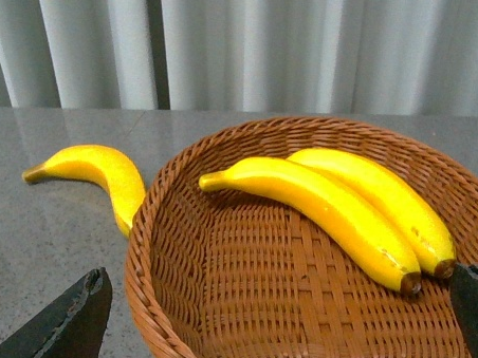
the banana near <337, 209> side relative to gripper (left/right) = right
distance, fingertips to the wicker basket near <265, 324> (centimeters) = 18.5
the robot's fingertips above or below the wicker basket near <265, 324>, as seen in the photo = above
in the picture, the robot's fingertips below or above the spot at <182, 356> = above
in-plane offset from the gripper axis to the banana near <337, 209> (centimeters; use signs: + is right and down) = (7.2, 11.4)
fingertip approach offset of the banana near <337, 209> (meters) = 0.199
